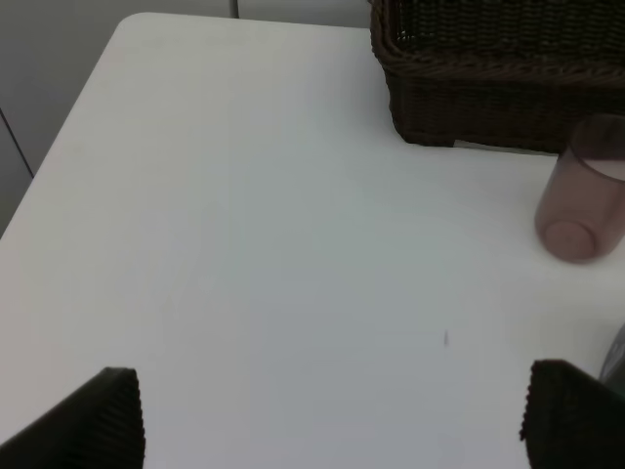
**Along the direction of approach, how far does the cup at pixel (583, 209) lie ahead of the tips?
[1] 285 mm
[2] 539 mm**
1

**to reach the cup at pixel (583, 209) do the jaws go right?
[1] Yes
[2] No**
1

